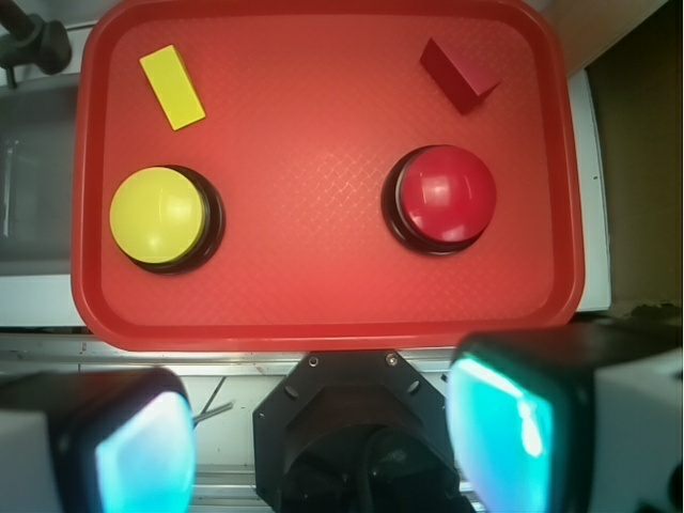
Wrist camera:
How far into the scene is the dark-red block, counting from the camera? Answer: 10.8 inches
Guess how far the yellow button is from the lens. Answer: 9.9 inches
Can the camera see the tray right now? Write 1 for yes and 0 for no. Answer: 1
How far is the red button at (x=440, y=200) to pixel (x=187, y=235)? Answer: 7.3 inches
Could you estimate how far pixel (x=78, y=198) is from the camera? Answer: 10.9 inches
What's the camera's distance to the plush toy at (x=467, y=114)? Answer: This photo doesn't show any plush toy.
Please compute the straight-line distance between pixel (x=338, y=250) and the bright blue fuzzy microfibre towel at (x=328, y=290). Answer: I can't see the bright blue fuzzy microfibre towel here.
